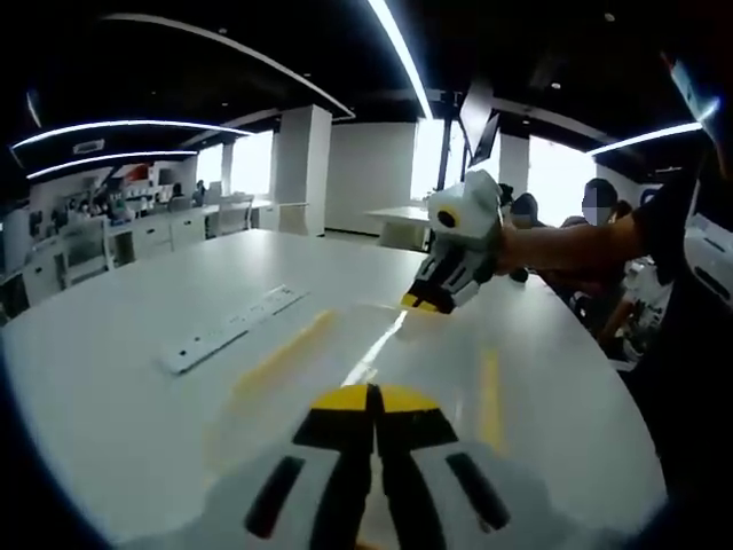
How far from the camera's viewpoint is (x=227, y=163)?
565.3cm

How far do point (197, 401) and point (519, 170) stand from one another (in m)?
5.575

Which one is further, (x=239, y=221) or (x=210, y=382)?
(x=239, y=221)

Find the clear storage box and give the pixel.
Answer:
(378,354)

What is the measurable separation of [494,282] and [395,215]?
175.8 centimetres

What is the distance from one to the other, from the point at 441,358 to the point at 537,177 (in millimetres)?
5403

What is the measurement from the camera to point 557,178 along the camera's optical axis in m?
3.682

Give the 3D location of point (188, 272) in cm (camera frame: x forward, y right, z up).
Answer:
(46.1, -44.0, 0.4)

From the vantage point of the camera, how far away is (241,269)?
515 mm

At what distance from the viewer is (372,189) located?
16.667 feet

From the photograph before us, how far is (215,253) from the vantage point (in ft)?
2.034

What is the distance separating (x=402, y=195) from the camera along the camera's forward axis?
493.2cm

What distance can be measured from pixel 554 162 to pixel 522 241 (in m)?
5.542

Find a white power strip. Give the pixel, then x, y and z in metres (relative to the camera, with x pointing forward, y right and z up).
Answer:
(229,325), at (0.293, -0.199, -0.074)

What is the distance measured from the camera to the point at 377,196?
5.100 metres

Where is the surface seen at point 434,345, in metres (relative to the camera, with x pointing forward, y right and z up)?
(0.307, 0.086, -0.097)

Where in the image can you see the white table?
[103, 378]

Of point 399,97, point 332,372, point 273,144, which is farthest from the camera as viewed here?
point 273,144

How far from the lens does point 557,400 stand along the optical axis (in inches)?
7.39

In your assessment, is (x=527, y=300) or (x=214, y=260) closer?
(x=527, y=300)
